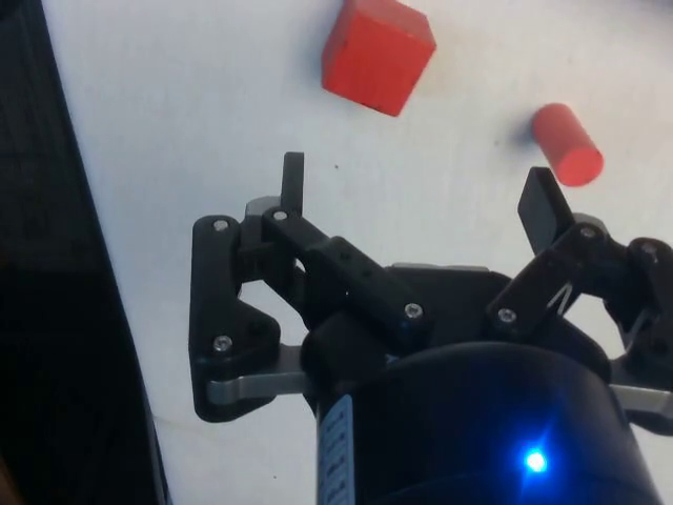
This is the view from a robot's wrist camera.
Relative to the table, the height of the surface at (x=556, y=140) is 40 millimeters.
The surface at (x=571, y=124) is 30 millimeters above the table.
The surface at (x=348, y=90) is 49 millimeters above the table.
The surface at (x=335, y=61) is 49 millimeters above the table.
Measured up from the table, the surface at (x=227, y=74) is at 0 millimeters.
